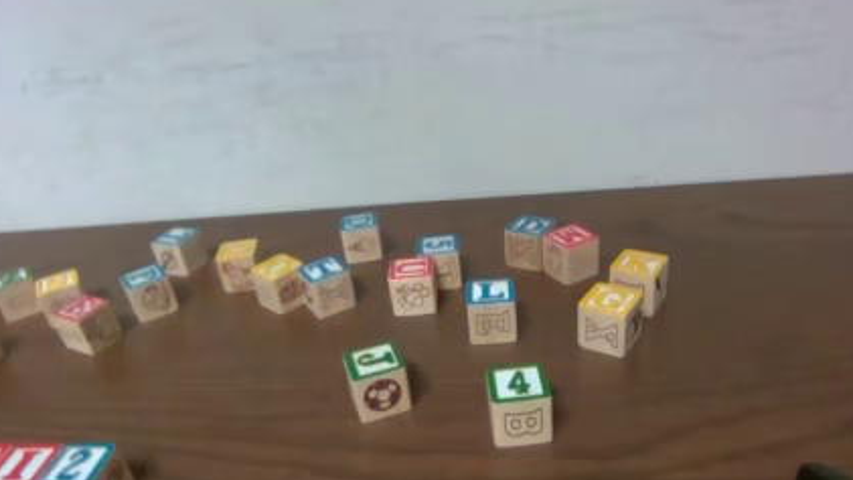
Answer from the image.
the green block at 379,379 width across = 3 cm
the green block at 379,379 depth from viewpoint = 36 cm
